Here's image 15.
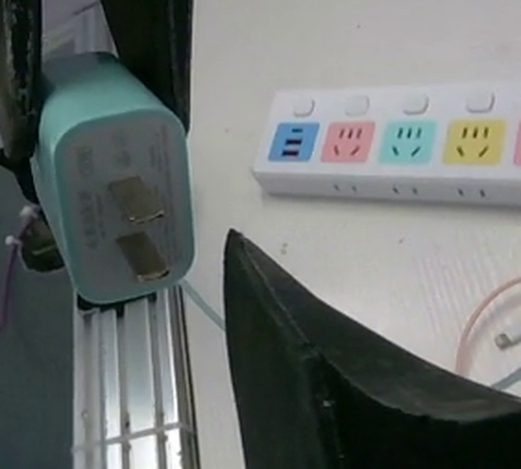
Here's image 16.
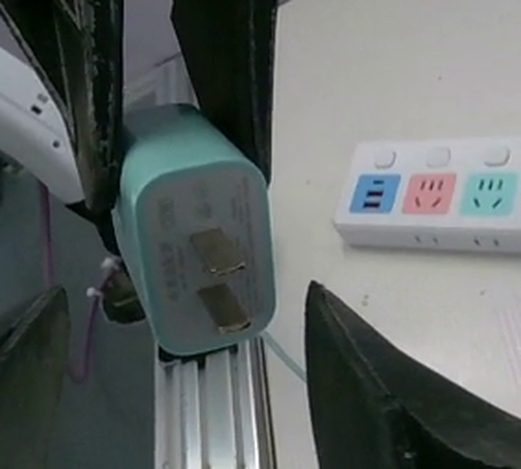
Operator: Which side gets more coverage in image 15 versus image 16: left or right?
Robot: right
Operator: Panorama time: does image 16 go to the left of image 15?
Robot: yes
